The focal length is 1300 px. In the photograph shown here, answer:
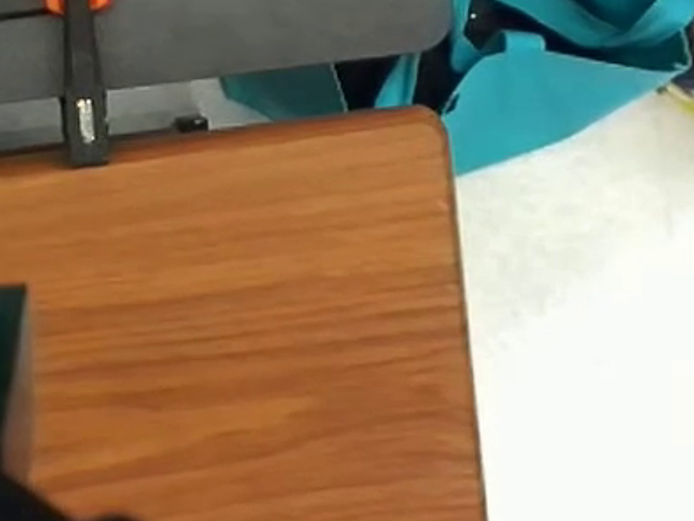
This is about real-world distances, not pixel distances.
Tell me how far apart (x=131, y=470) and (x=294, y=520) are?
0.080 m

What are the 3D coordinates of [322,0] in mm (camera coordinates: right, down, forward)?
(-12, -120, 596)

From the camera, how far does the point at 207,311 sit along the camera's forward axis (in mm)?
591

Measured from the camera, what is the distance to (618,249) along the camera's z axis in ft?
4.644

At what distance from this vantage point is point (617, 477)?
1.463 m

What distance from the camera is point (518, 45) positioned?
107.0 centimetres

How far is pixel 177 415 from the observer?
1.956 ft

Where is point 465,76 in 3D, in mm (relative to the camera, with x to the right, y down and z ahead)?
(95, -152, 1081)

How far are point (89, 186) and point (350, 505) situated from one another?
19.4 cm

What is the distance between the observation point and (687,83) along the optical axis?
1289mm

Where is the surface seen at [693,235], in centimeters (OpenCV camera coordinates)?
(35.7, -2.8, 142.7)

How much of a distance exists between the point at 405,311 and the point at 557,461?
0.880 meters

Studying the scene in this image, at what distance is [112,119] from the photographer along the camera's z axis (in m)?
1.252

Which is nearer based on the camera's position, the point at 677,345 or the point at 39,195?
the point at 39,195

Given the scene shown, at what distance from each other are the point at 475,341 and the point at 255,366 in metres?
0.823

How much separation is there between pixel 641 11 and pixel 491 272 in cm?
38.5

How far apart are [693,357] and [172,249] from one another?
980mm

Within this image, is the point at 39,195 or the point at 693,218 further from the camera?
the point at 693,218

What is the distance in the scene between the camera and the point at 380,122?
1.957 feet

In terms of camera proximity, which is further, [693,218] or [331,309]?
[693,218]

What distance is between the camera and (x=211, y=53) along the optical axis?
59.0 cm
